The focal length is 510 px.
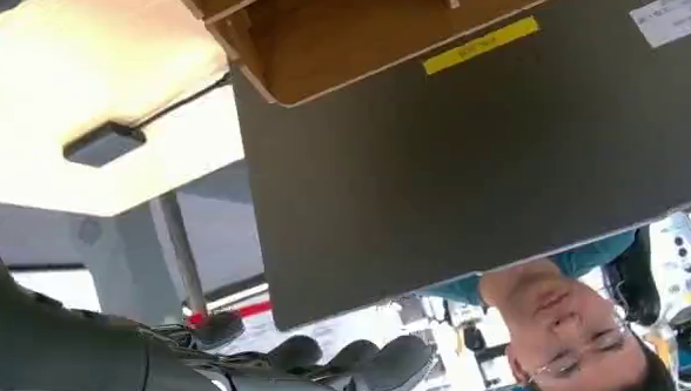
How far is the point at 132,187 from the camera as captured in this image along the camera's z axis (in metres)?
0.674

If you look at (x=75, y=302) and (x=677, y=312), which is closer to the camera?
(x=677, y=312)

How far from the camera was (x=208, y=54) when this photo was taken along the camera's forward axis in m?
0.444

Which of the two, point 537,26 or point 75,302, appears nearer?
point 537,26

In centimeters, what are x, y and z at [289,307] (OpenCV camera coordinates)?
(-3.6, 7.1, 31.9)

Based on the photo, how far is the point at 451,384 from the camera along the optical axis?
18.101ft

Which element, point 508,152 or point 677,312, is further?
point 677,312

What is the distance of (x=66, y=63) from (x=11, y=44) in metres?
0.048

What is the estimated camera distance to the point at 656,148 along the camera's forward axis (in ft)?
0.938

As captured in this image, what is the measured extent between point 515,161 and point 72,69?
339 millimetres

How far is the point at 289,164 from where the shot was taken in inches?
14.09

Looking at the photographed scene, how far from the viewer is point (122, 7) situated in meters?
0.347

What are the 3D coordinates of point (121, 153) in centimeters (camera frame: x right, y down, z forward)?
(-24.5, -4.6, 53.9)

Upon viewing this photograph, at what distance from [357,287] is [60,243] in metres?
3.390

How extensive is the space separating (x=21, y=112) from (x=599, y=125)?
445 millimetres

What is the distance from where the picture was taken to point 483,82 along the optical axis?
13.13 inches

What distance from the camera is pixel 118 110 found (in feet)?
1.577

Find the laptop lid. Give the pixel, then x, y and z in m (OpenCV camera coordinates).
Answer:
(514, 157), at (0.099, -0.022, 0.309)
